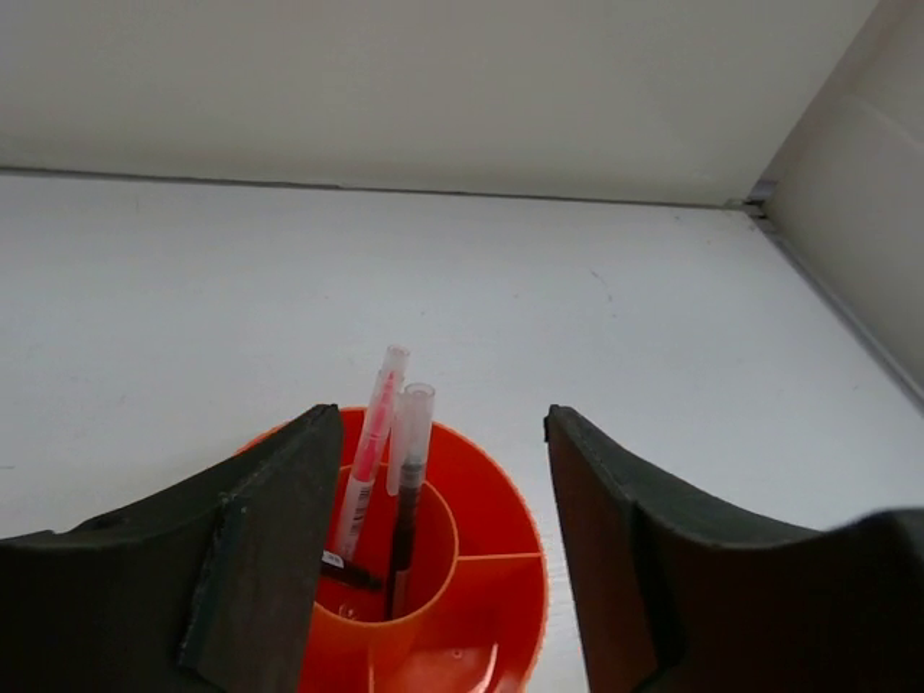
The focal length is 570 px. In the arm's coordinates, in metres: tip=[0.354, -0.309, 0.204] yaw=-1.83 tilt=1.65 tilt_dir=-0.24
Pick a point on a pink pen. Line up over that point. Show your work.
Pink pen: pixel (377, 422)
Where the gripper would land: (396, 563)
Error right in the picture ≈ -0.016 m
Error up in the picture ≈ 0.032 m
Picture right, in the arm's axes = (cos(yaw), sin(yaw)) = (cos(-1.83), sin(-1.83)) = (-0.256, -0.967)
Picture up, in the arm's axes = (-sin(yaw), cos(yaw)) = (0.967, -0.256)
Move = error right · picture right + error up · picture up = -0.016 · (-0.256, -0.967) + 0.032 · (0.967, -0.256) = (0.035, 0.007) m
Target = tip + move = (0.354, -0.309) + (0.035, 0.007) = (0.389, -0.302) m
Length of the move = √(0.035² + 0.007²) = 0.036 m
Already lined up (within 0.02 m)? 0.036 ≥ 0.02, so no
